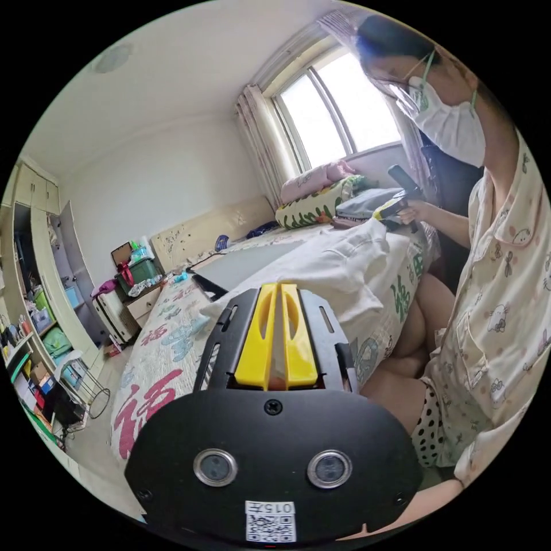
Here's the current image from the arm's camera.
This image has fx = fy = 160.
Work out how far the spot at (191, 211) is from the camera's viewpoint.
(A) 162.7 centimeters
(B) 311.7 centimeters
B
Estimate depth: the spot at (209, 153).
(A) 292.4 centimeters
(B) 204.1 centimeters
A
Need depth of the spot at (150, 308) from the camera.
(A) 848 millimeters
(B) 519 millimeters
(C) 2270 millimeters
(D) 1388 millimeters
C
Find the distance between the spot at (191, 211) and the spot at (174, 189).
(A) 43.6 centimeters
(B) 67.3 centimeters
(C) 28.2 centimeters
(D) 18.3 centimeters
B
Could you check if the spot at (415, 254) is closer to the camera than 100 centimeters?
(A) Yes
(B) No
A
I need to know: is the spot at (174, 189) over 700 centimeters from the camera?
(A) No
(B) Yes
A
